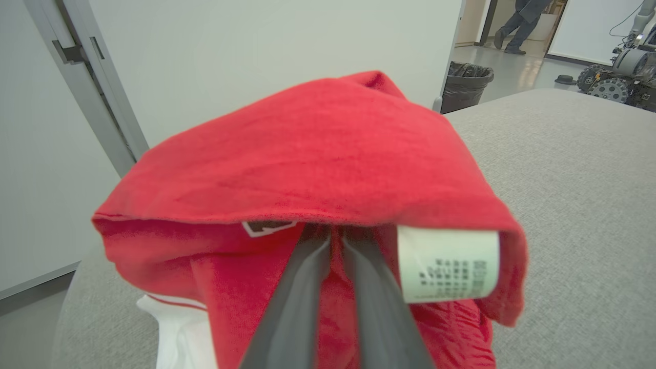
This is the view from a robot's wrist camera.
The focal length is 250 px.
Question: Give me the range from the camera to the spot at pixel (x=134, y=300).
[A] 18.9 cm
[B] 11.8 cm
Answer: A

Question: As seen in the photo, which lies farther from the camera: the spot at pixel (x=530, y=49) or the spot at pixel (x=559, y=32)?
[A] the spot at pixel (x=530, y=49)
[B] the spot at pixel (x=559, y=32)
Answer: A

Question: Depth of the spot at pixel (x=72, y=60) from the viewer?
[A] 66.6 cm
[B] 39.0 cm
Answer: B

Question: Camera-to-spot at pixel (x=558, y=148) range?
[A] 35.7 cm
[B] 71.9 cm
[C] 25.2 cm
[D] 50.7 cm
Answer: A

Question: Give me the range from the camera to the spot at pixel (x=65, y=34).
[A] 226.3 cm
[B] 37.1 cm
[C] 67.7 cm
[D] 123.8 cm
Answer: B

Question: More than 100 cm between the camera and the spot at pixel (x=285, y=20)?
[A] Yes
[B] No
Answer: B

